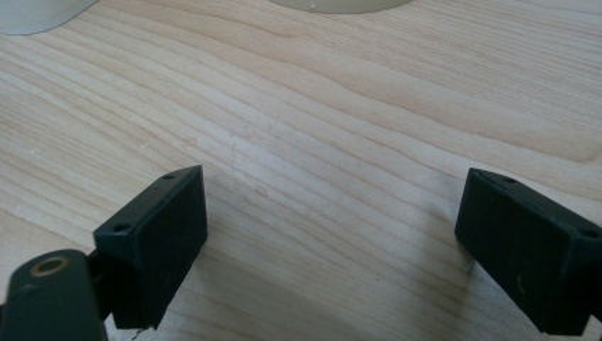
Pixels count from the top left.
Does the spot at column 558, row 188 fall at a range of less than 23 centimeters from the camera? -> Yes.
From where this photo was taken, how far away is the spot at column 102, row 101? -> 0.127 meters.
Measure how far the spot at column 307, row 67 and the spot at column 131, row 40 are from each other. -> 0.084 meters.
